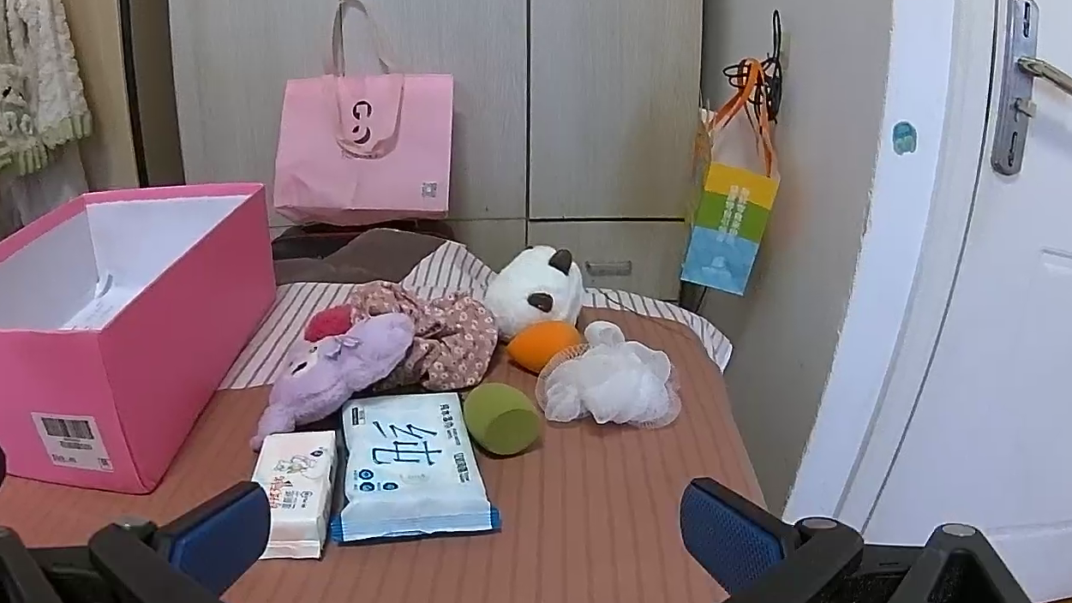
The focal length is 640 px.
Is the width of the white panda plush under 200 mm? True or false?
true
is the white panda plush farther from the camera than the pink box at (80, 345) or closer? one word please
farther
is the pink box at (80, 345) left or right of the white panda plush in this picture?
left
